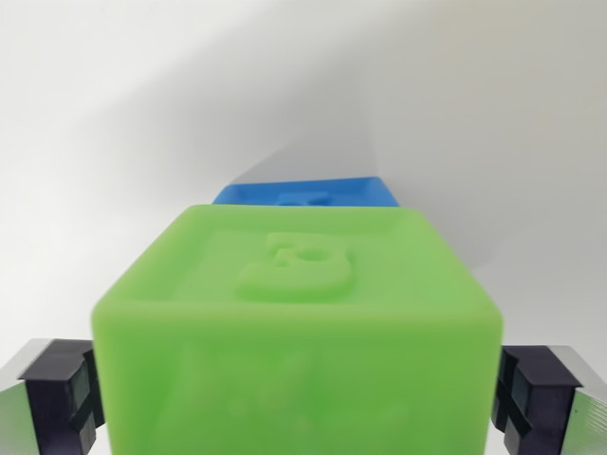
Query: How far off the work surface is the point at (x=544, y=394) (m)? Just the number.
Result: 0.084
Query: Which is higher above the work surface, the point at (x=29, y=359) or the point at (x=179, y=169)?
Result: point at (x=29, y=359)
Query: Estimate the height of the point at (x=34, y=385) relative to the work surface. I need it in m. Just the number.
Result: 0.084
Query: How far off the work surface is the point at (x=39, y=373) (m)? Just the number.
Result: 0.082
